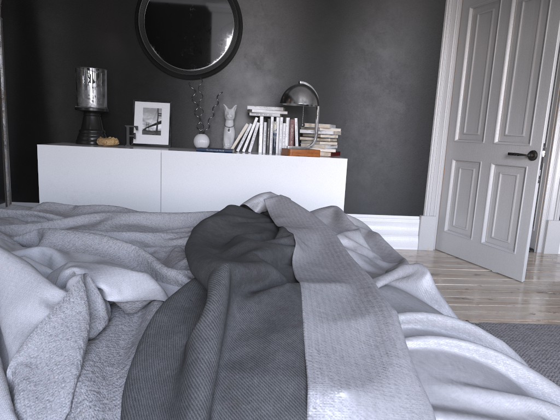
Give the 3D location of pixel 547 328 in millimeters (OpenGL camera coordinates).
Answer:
(1584, -646, -2869)

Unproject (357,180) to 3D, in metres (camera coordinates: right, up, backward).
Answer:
(0.73, 0.37, -4.60)

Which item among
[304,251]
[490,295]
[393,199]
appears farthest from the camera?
[393,199]

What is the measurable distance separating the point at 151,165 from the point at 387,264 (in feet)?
8.23

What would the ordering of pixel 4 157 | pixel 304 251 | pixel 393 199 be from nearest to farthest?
1. pixel 304 251
2. pixel 4 157
3. pixel 393 199

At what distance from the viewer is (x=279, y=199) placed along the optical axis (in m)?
2.23

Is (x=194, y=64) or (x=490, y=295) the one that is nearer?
(x=490, y=295)

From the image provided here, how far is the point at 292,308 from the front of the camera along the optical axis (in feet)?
3.24

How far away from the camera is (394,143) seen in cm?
457

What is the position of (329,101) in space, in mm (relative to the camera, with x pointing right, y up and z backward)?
(454, 1084, -4445)

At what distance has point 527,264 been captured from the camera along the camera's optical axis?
4.37 meters

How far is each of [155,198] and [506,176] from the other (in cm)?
284

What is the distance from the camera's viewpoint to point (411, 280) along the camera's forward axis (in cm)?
150

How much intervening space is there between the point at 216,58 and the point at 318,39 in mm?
924

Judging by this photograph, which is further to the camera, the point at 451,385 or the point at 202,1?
the point at 202,1

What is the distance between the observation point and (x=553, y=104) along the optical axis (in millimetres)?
4713

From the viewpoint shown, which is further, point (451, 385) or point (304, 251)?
point (304, 251)

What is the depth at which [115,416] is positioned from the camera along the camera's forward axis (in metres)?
0.78

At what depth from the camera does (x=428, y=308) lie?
4.28 feet

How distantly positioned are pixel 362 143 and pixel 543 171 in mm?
1895

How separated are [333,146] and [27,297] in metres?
3.55

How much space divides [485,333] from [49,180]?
137 inches

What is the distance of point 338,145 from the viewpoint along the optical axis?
4.53 metres
